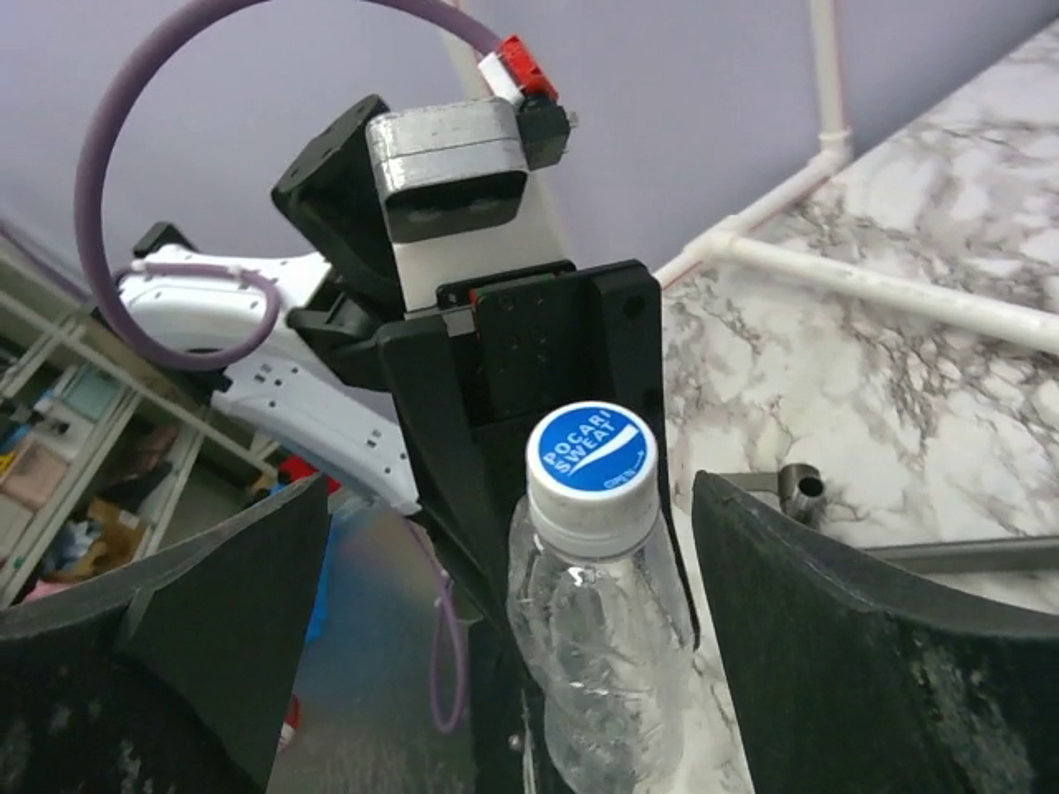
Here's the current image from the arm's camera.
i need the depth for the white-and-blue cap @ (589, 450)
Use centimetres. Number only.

14.2

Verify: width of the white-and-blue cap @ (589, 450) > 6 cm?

No.

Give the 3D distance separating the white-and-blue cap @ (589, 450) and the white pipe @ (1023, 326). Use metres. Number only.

0.441

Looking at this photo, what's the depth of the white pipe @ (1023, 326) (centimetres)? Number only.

43.7

